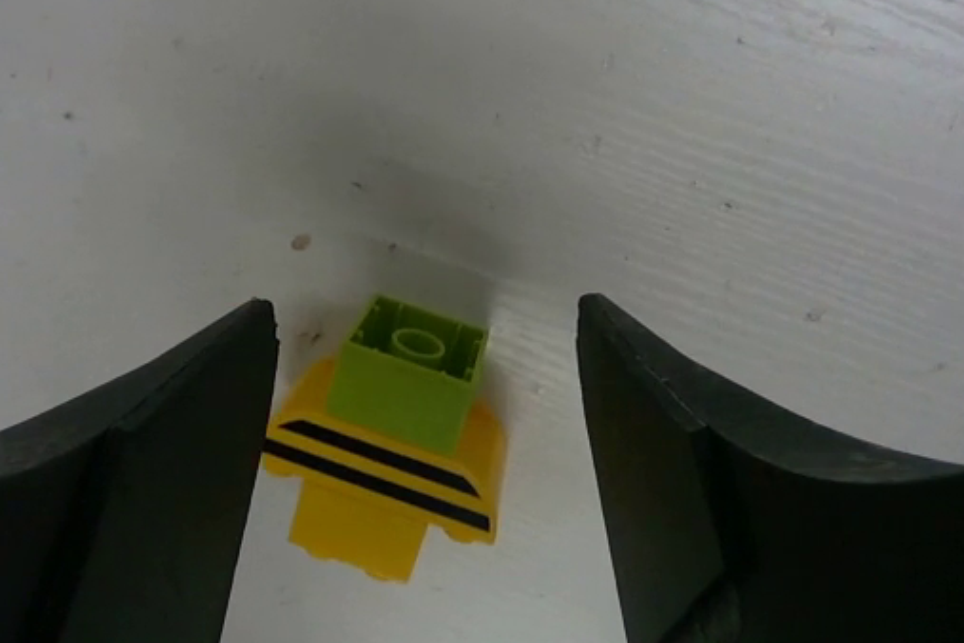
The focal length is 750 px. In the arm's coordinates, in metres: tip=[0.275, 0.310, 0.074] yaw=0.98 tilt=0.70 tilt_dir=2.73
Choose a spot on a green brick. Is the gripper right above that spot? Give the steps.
Green brick: pixel (407, 368)
Going straight down, the gripper lands at: (458, 261)
Offset right in the image ≈ -0.007 m
Offset up in the image ≈ -0.018 m
Image right, in the arm's axes = (cos(yaw), sin(yaw)) = (cos(0.98), sin(0.98)) = (0.557, 0.830)
Image up, in the arm's axes = (-sin(yaw), cos(yaw)) = (-0.830, 0.557)
Move = offset right * image right + offset up * image up = -0.007 * (0.557, 0.830) + (-0.018) * (-0.830, 0.557) = (0.011, -0.016) m
Target = tip + move = (0.275, 0.310) + (0.011, -0.016) = (0.286, 0.294) m
Distance to move = sqrt(0.011^2 + (-0.016)^2) = 0.019 m
Lined up (within 0.02 m)? 0.019 < 0.02, so yes
